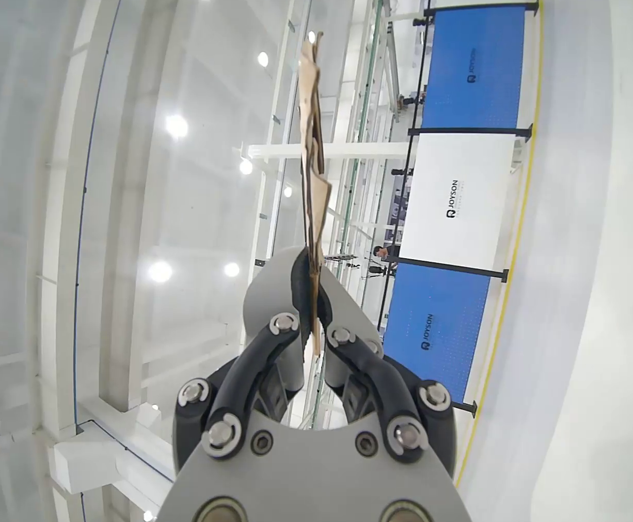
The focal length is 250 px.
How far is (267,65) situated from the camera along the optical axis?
7.326 meters

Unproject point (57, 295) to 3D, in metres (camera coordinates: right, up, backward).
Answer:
(-4.545, -0.591, -3.966)

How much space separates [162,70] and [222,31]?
2.265 meters

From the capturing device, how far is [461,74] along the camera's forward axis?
2493 millimetres

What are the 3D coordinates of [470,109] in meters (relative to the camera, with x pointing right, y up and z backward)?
(1.529, 1.515, -2.437)

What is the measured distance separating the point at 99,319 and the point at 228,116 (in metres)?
6.048

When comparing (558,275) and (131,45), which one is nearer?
(558,275)

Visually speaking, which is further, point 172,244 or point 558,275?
point 172,244

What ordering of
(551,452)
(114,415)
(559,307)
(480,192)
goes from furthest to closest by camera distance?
(114,415)
(480,192)
(559,307)
(551,452)

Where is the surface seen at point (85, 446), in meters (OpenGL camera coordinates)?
(-4.300, -3.434, -3.992)

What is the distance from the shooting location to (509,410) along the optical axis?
1.602 meters

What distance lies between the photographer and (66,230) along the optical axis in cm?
397.2

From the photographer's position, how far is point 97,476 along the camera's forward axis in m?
3.900

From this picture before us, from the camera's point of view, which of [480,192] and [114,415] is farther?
[114,415]

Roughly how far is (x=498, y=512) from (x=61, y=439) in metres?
6.955

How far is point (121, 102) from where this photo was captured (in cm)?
507.6

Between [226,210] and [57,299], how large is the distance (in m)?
4.242

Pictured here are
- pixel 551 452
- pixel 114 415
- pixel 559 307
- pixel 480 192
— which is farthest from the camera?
pixel 114 415

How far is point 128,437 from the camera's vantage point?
424.4 cm

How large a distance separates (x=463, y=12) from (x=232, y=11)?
20.984 feet

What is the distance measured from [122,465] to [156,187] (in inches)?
215.05

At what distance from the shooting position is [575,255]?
1280mm

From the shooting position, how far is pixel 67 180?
3.856 m
